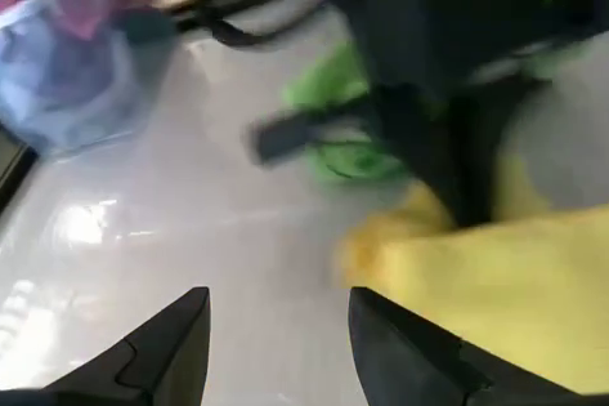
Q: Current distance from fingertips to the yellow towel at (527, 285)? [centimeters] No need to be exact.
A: About 13 cm
